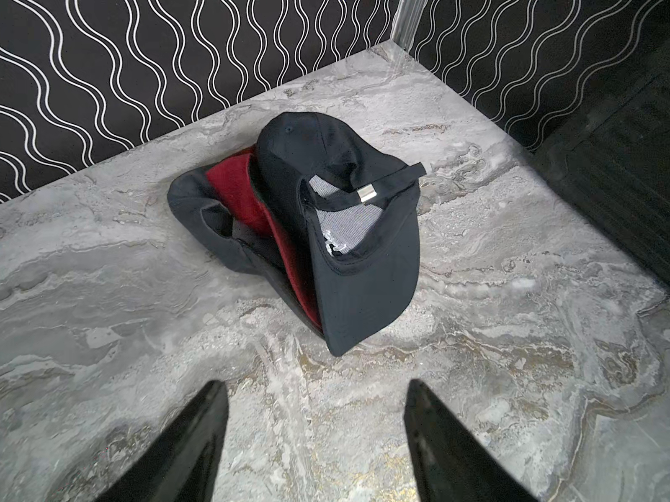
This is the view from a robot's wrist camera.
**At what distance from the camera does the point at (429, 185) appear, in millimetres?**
About 425mm.

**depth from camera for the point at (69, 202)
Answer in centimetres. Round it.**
It's 33cm away.

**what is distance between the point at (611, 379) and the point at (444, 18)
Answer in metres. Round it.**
Somewhere around 0.59m.

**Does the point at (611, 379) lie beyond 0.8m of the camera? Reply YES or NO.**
NO

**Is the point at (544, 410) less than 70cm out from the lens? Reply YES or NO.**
YES

